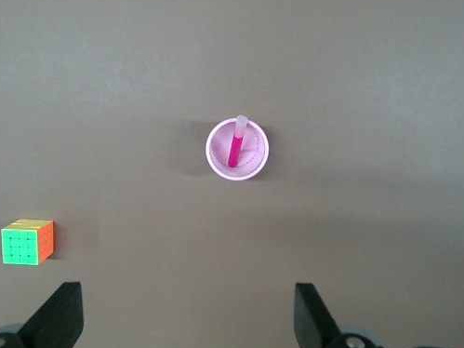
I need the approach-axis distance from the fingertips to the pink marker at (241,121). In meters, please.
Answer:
0.346m or so.
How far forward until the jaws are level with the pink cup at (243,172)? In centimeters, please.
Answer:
40.3cm from the fingertips.
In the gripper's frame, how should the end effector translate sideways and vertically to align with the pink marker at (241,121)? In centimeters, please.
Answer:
Shift 5.1cm to the right and 9.9cm up.
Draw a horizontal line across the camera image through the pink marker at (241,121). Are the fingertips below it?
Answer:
Yes.
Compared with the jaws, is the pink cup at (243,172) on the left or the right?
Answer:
My answer: right.
